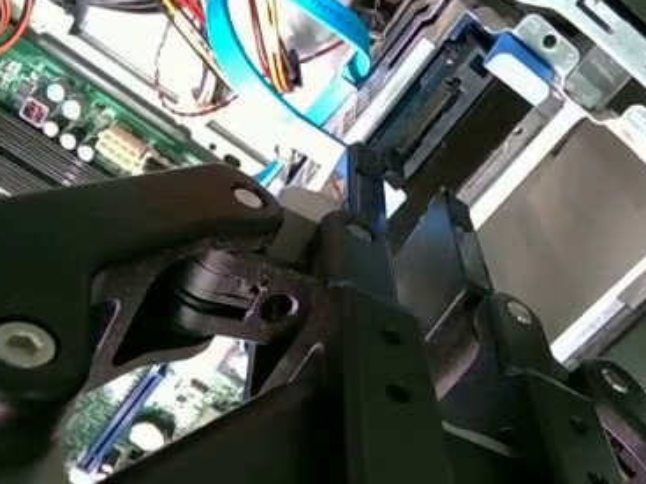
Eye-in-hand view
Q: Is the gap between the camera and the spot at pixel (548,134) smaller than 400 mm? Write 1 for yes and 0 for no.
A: 1
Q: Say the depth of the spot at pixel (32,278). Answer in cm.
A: 8 cm.
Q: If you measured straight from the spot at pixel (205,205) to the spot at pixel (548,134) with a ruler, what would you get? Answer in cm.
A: 11 cm.
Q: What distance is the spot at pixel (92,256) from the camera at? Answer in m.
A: 0.08 m.
